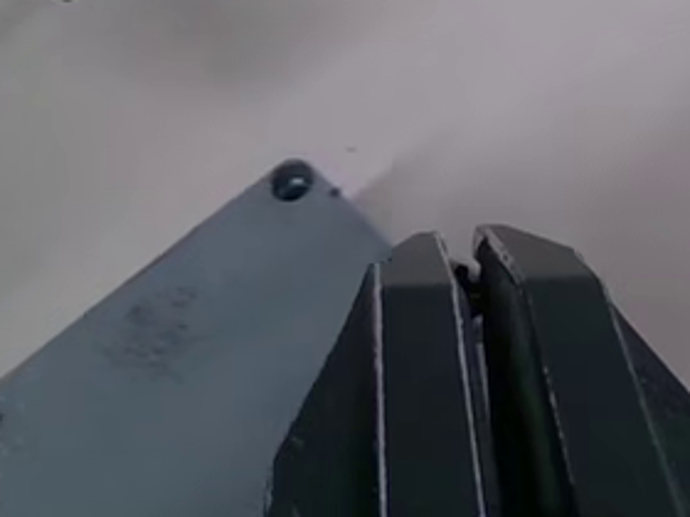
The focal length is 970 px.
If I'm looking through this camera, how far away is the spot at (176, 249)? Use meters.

That's 0.148 meters.

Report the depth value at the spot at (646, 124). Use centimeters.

21.6 centimeters from the camera.

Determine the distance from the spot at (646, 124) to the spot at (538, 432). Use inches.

About 6.6 inches.

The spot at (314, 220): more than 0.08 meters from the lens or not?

Yes.

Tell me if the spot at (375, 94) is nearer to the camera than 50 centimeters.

Yes.

